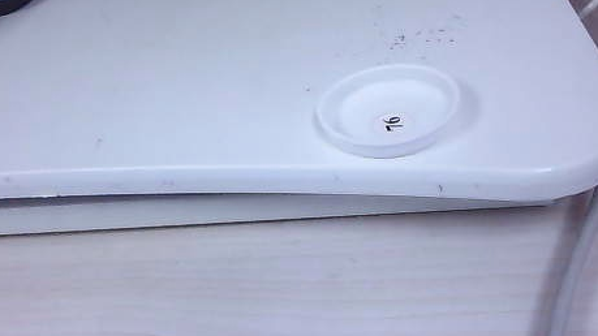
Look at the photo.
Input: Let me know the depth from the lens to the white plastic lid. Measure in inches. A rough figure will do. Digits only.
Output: 11
